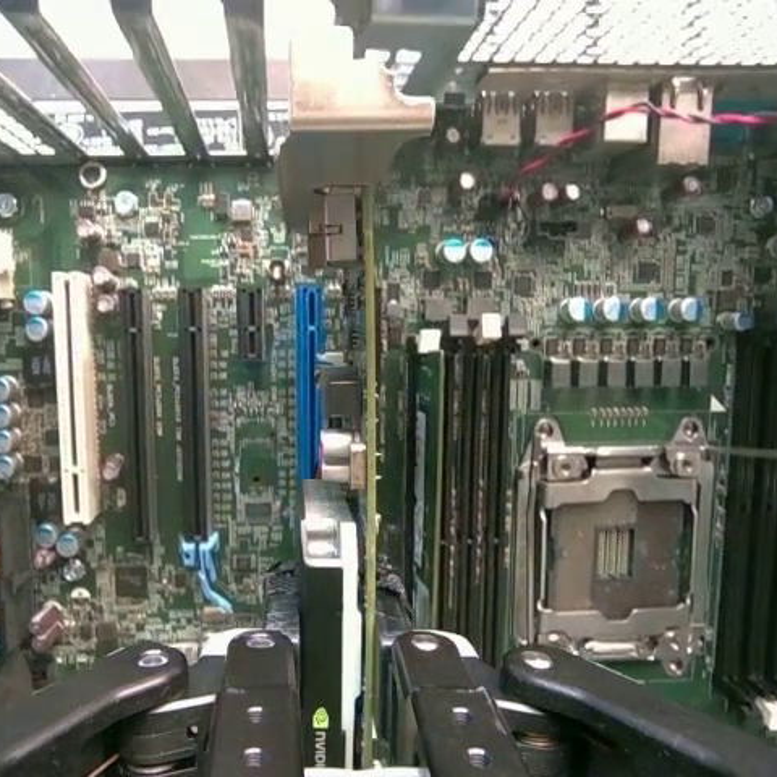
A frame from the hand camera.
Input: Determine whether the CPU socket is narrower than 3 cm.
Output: no
